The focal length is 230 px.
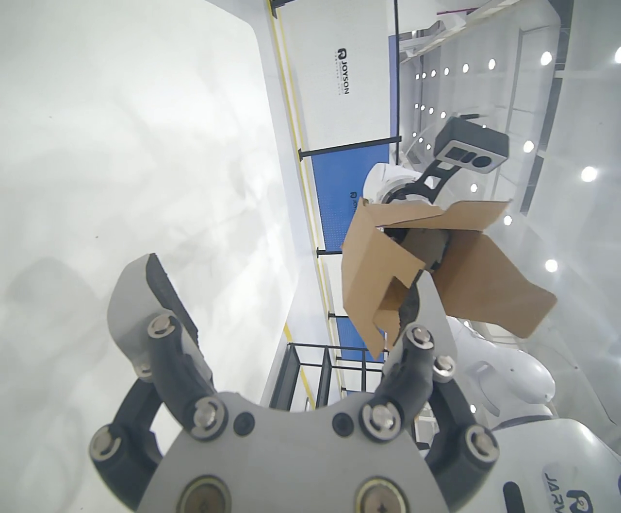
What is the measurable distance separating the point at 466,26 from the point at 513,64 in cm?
107.6

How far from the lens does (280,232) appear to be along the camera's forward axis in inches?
21.90

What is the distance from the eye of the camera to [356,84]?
2374mm

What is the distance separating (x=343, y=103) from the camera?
2.498 m

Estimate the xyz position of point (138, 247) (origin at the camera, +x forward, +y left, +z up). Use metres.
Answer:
(0.195, 0.136, 0.011)

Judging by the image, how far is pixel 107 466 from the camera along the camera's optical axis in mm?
54

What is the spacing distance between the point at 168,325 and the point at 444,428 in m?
0.094

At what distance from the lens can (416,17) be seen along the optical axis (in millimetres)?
2921

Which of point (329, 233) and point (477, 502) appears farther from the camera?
point (329, 233)

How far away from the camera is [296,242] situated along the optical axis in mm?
2727

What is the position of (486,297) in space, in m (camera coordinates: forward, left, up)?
(0.167, -0.142, -0.027)

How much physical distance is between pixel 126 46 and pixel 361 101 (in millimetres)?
2873

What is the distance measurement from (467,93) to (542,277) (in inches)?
154.68

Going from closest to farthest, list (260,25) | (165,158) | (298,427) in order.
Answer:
(298,427)
(165,158)
(260,25)

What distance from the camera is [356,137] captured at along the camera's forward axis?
8.745 feet

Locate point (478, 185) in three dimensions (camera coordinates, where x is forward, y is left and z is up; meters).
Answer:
(4.896, -3.964, 1.649)

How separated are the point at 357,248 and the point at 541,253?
5.385 meters

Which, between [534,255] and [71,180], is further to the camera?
[534,255]

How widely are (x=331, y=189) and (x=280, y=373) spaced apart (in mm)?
2299

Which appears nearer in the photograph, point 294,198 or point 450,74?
point 294,198

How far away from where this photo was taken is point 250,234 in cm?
40.6

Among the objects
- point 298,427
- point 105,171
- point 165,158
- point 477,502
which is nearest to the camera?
point 298,427

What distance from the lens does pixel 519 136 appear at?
12.315 feet
